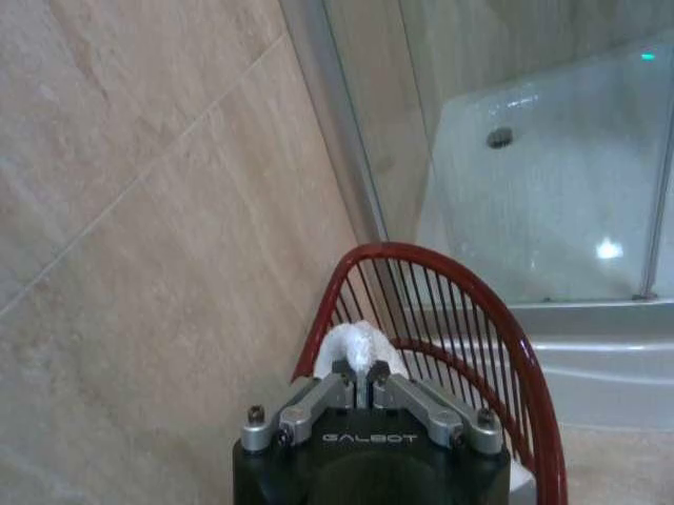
The camera is separated from the spot at (121, 409) by 213 mm.
When the spot at (341, 27) and the spot at (473, 222) are compared by distance to the camera, the closer is the spot at (341, 27).
The spot at (82, 285) lies at a distance from the spot at (579, 88) of about 455 mm.
